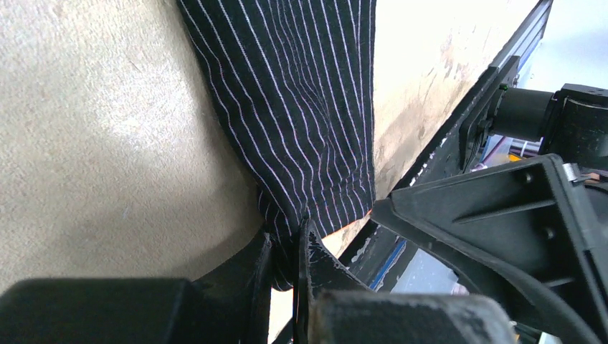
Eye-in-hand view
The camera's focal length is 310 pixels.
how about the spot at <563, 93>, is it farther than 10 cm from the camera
yes
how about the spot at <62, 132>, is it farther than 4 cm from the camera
yes
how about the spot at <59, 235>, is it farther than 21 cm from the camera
no
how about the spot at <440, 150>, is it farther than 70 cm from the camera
no
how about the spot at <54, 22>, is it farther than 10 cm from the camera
no
